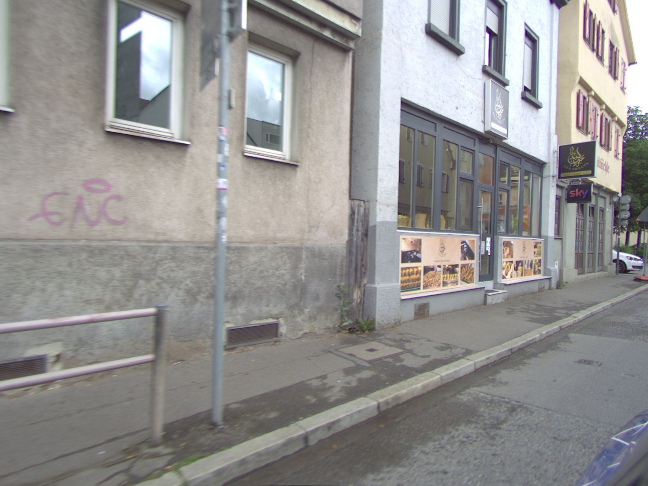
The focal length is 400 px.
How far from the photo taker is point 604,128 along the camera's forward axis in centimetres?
1577

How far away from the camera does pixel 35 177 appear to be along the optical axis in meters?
3.29

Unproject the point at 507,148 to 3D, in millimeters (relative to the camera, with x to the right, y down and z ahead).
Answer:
(4511, -2246, 10179)

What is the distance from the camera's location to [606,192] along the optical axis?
16922 mm

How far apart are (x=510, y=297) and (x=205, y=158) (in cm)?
822

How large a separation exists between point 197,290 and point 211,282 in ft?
0.58

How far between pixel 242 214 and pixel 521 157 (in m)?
8.85

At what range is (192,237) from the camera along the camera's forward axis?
14.2 feet

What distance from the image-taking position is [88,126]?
11.6ft

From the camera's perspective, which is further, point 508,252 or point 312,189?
point 508,252

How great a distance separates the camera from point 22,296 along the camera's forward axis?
3.24 meters

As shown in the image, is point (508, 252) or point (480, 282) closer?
point (480, 282)

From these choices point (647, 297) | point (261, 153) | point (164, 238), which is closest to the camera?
point (164, 238)

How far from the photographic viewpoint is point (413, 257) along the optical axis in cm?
717

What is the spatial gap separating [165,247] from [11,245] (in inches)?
51.1

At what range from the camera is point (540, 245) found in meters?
11.7

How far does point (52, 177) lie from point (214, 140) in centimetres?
166

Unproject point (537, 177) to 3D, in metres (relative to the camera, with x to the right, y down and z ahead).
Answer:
(6.33, -1.87, 12.35)

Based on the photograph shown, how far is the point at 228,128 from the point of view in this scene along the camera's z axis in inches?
117

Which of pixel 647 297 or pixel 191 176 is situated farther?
pixel 647 297

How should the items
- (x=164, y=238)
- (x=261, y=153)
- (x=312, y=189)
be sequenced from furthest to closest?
1. (x=312, y=189)
2. (x=261, y=153)
3. (x=164, y=238)

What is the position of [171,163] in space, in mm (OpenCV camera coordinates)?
(-1586, -801, 4085)

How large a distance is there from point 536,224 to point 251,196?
411 inches
